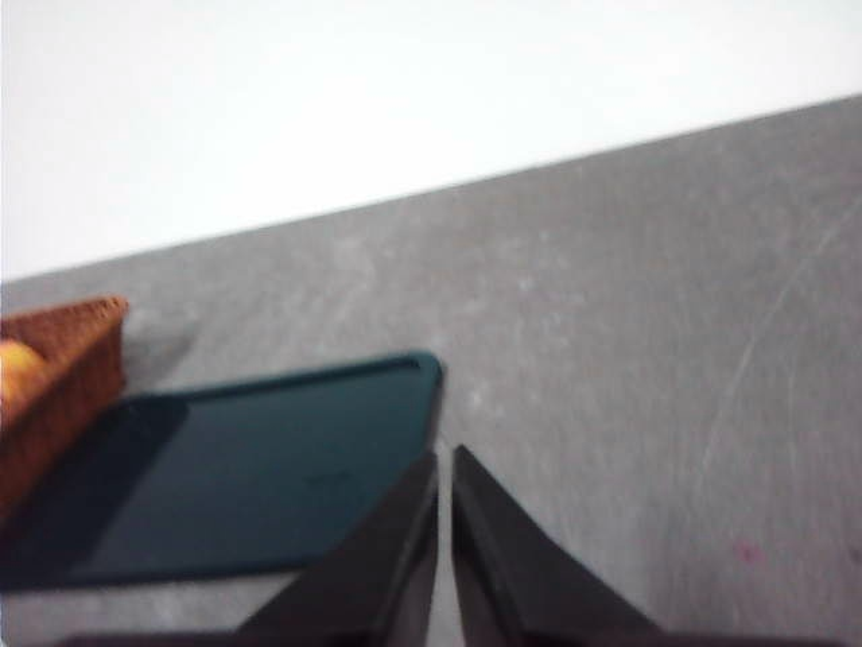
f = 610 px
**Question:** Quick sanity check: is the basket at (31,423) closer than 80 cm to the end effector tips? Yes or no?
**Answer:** Yes.

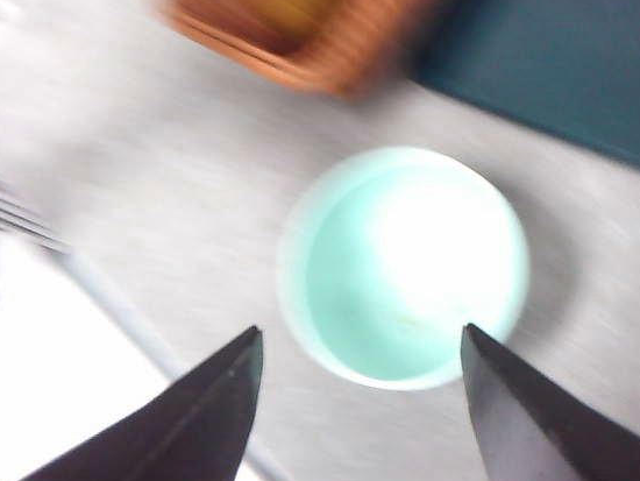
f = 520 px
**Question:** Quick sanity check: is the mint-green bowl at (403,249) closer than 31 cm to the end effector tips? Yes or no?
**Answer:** Yes.

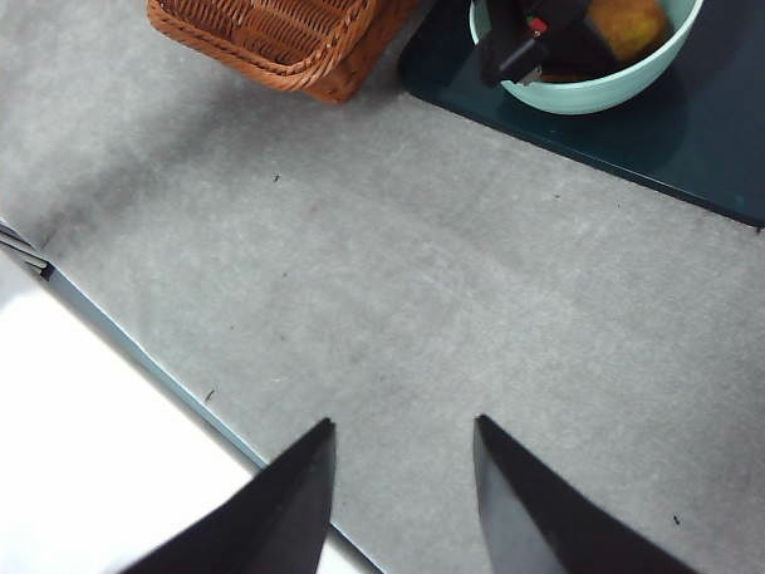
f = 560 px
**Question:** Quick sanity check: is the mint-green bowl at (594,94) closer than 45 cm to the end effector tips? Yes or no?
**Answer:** Yes.

